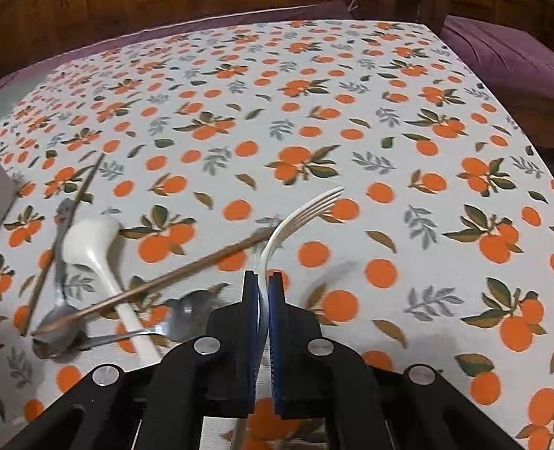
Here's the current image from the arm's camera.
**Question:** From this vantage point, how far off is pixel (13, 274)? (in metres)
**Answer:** Maybe 0.216 metres.

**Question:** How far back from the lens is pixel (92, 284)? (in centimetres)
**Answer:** Approximately 20.7 centimetres.

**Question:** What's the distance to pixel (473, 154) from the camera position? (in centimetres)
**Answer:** Somewhere near 25.9 centimetres.

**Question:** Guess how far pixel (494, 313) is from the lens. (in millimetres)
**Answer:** Around 167 millimetres.

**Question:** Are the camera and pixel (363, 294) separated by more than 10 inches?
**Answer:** No

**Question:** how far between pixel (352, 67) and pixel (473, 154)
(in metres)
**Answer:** That's roughly 0.206 metres.

